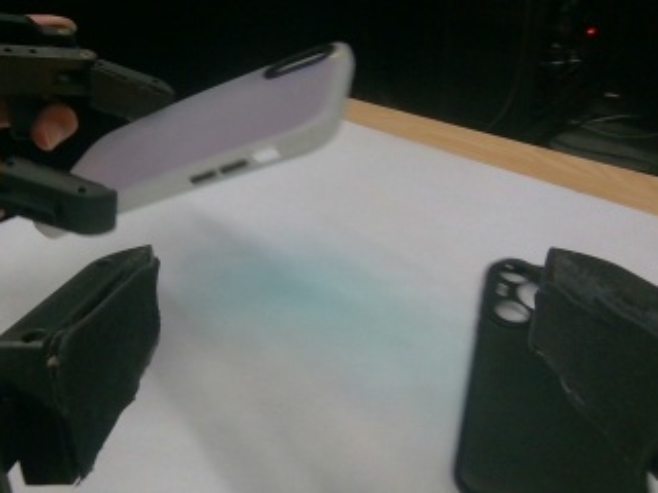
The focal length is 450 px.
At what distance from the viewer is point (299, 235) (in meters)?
0.38

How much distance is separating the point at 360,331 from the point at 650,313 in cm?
22.6

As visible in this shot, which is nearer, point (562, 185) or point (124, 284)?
point (124, 284)

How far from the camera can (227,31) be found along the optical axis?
121.8 centimetres

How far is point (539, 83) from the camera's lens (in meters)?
1.53

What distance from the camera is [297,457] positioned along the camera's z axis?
0.23 metres

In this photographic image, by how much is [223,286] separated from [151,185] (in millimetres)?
186

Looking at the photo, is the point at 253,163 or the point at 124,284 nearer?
the point at 124,284

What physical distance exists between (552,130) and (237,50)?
1.20 meters

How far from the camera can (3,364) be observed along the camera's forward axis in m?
0.06

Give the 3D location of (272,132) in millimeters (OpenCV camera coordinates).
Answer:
(-19, -38, 147)

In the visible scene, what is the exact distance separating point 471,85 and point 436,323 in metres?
1.40

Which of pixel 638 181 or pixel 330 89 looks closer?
pixel 330 89

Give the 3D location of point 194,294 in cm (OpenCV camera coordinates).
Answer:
(-10.3, 3.7, 33.4)

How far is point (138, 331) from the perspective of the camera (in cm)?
8.2

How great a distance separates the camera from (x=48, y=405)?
0.06 m

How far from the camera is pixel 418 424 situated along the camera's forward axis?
23.7 centimetres
